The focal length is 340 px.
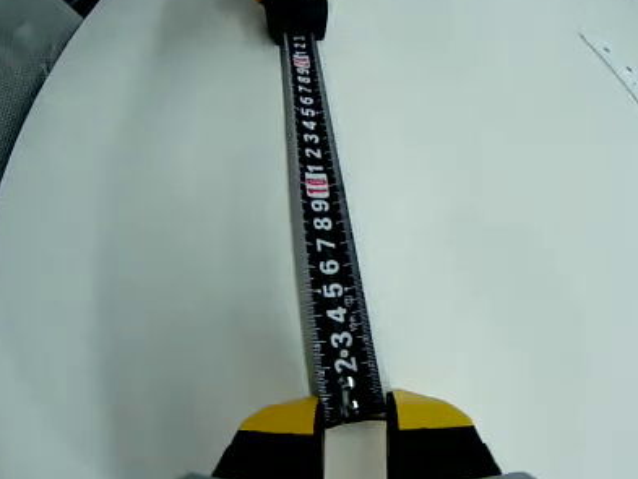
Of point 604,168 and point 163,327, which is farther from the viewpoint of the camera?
point 604,168

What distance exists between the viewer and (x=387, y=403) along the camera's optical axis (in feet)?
0.351

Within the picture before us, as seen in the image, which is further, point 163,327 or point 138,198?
point 138,198

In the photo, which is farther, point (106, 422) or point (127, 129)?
point (127, 129)

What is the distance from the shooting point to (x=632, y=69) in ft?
0.743

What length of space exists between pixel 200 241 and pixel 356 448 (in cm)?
11.5

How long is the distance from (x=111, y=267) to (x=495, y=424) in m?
0.197

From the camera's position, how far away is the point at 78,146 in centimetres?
19.3

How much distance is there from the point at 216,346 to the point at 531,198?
175 millimetres

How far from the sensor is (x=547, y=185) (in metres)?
0.164

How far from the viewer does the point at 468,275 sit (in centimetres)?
14.6

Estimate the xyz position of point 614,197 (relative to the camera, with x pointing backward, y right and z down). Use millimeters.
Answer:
(-160, 188, -27)

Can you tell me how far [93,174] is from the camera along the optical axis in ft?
0.595

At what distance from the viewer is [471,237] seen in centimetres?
15.3

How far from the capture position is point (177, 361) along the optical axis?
13.6 cm

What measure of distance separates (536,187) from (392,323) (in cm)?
11.4

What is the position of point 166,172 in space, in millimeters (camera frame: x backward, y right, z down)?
(-177, -86, -36)

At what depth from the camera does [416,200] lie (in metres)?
0.163

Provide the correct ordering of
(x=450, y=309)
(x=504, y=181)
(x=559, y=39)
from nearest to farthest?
(x=450, y=309), (x=504, y=181), (x=559, y=39)

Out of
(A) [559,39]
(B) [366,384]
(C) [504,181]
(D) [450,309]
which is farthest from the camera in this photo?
(A) [559,39]

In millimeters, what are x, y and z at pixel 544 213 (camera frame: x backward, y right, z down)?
(-157, 121, -14)

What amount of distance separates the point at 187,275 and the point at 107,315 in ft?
0.161

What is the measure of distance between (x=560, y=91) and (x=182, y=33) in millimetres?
315
